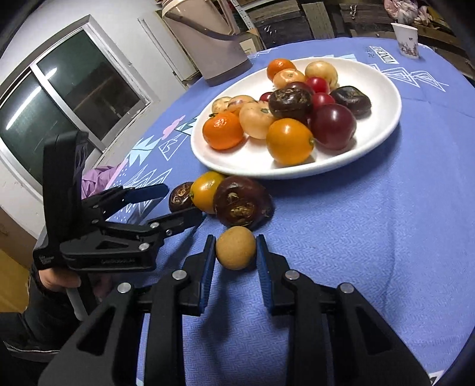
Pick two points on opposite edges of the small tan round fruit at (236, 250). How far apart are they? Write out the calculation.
True span ≈ 3.0 cm
Edge pixels: (236, 226), (236, 270)
Span in the image = 270 − 226 = 44 px
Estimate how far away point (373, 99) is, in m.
0.138
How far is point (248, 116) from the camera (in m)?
0.169
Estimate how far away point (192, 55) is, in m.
0.415
